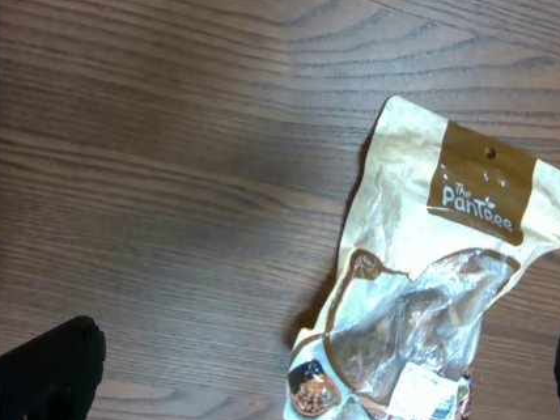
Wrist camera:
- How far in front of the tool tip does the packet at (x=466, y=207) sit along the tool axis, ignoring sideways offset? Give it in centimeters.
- Approx. 16.6 centimeters.
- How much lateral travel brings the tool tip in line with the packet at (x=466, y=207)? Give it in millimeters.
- My estimate is 90 millimeters right.
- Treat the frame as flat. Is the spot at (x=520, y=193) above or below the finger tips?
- The spot at (x=520, y=193) appears above the finger tips in the frame.
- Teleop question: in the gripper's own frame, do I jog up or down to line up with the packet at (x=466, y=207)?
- It's down.
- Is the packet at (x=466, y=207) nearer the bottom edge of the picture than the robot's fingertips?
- No.
